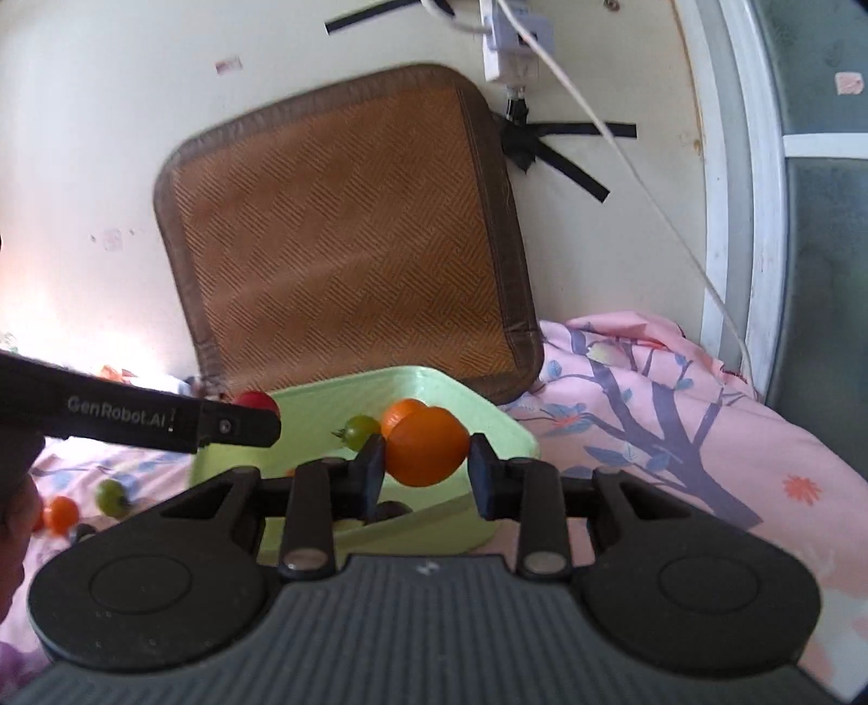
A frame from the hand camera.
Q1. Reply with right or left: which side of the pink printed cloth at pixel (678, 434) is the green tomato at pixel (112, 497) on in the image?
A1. Left.

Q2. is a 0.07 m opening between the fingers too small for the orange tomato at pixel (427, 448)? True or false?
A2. False.

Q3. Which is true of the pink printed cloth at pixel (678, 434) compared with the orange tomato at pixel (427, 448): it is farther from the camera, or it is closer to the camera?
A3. Farther.

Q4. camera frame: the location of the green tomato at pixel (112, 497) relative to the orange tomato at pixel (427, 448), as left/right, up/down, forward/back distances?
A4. 0.218 m left, 0.070 m down, 0.073 m forward.

